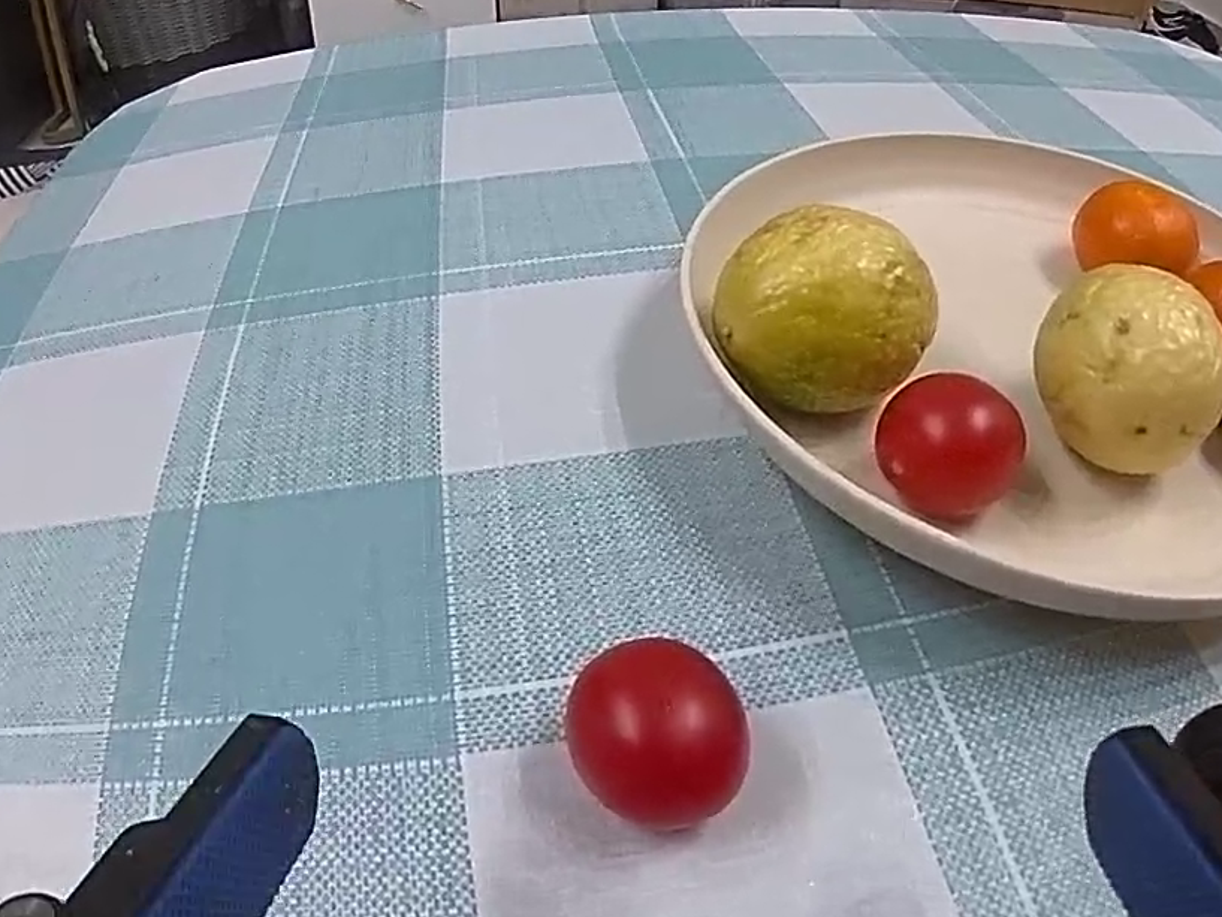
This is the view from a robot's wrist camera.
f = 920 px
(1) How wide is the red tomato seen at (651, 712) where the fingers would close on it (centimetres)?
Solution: 3.3
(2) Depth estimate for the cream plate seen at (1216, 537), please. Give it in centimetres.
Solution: 22.8
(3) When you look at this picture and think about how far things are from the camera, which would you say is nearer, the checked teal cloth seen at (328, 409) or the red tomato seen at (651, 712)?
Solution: red tomato
